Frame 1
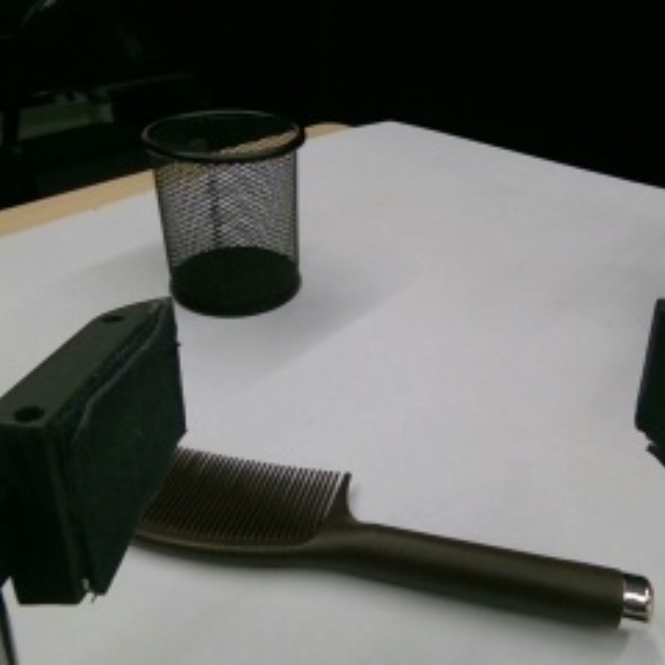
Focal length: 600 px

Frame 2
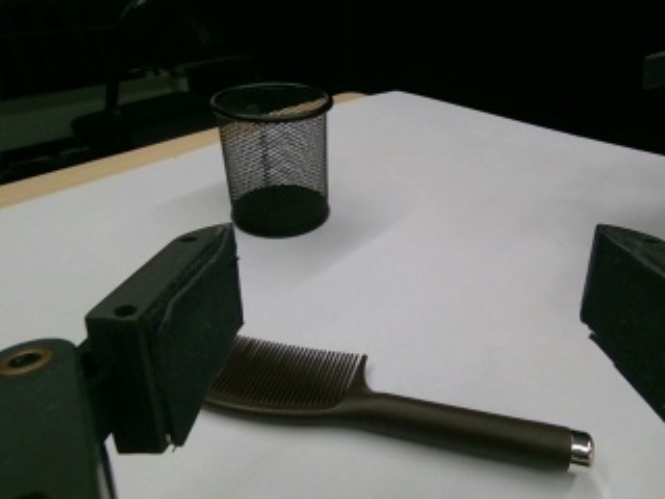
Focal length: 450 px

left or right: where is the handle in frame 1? right
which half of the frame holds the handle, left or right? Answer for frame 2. right
